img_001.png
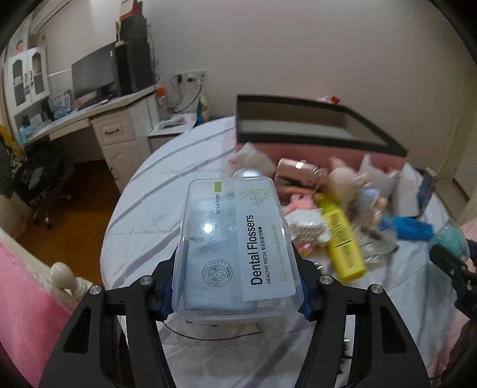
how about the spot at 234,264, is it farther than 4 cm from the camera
yep
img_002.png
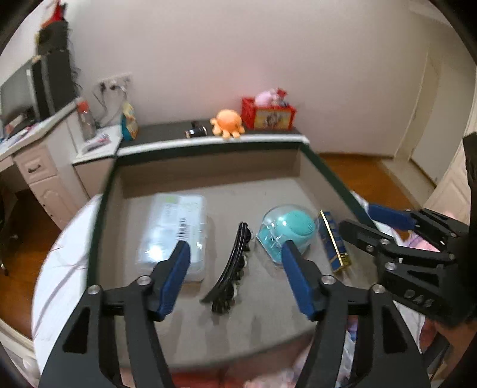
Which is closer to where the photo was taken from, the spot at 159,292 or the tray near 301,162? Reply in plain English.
Should be the spot at 159,292.
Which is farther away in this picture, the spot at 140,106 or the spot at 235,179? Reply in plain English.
The spot at 140,106 is further away.
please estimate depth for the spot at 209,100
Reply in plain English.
Somewhere near 111.2 cm.
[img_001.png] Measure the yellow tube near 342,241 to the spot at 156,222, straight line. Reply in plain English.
About 17.0 cm.
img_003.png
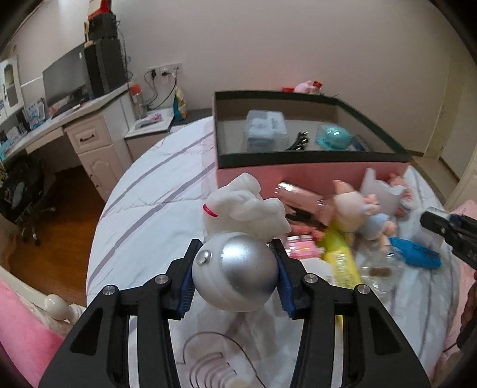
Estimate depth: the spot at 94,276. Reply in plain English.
12.5 cm, roughly.
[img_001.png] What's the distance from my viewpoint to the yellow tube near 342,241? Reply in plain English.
About 12.8 cm from the camera.
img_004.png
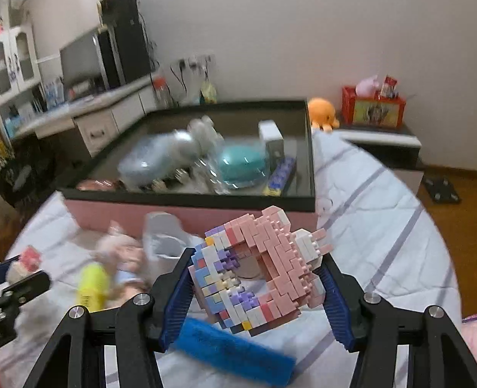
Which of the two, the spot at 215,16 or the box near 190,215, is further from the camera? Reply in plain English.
The spot at 215,16 lies farther out.
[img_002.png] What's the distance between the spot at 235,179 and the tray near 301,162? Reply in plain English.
I'd say 10.9 cm.
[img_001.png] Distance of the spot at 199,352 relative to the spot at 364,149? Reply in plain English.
Close to 27.4 cm.
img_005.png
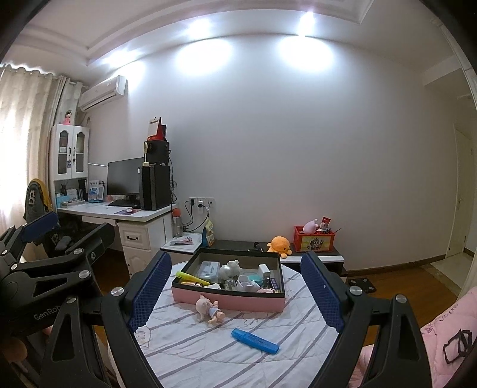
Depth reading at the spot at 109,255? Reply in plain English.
Around 196.0 cm.
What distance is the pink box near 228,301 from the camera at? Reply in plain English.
Depth: 39.2 cm.
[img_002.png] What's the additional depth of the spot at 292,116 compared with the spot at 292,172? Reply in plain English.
About 82.7 cm.
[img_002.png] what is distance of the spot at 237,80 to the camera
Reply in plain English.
It's 105.6 cm away.
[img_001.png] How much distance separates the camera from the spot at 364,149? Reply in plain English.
The depth is 19.1 cm.
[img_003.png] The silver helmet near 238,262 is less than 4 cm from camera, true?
nope
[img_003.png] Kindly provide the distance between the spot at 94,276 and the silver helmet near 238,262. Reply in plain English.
It's about 15.0 cm.
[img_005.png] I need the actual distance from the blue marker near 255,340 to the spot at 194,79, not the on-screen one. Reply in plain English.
Roughly 198.6 cm.
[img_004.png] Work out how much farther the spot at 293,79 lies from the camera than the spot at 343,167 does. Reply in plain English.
It's 93.3 cm farther away.
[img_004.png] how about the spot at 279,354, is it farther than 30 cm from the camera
nope
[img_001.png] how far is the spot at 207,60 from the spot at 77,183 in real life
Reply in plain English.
About 174.7 cm apart.
